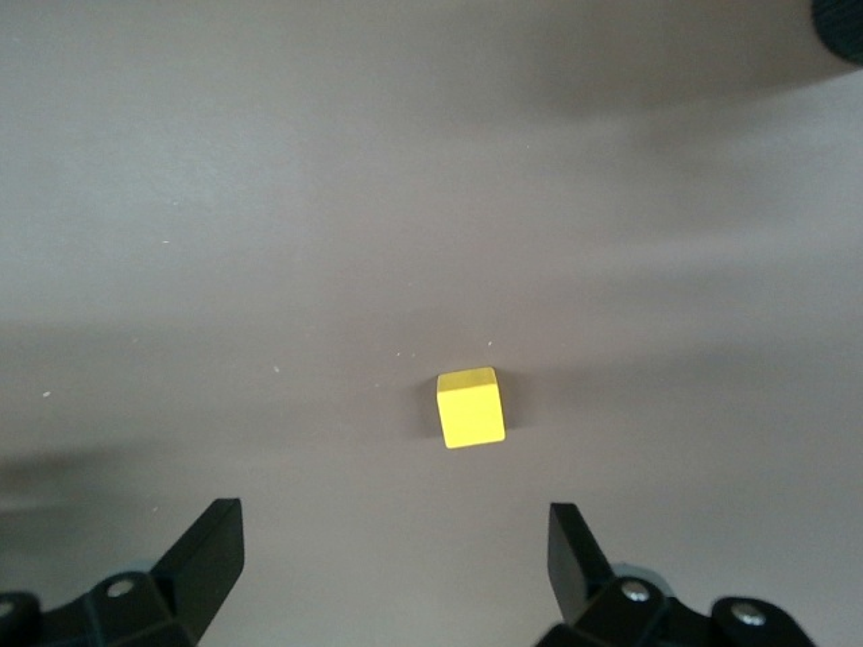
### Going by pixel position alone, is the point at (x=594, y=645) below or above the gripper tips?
below

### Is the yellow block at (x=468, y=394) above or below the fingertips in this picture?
above

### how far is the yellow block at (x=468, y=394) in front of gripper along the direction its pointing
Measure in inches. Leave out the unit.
9.7

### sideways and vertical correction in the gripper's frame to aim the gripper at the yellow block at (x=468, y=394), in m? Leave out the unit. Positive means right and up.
[+0.040, -0.023]

